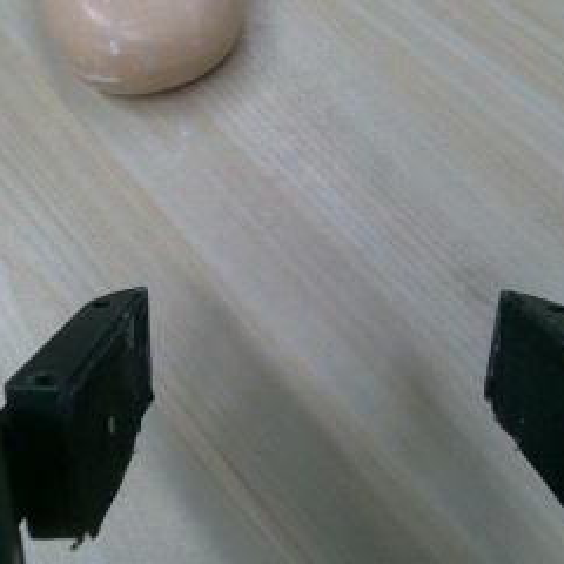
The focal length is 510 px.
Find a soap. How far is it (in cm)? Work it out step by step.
Position in the image: (137, 45)
Opposite edges: (57, 47), (231, 47)
Apparent size = 231 - 57 = 174 px
Physical size: about 4.5 cm
Distance from the camera = focal length * physical size / apparent size = 510 * 4.5 / 174 = 13.2 cm
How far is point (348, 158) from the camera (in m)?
0.14
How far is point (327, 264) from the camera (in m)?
0.13
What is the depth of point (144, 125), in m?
0.14
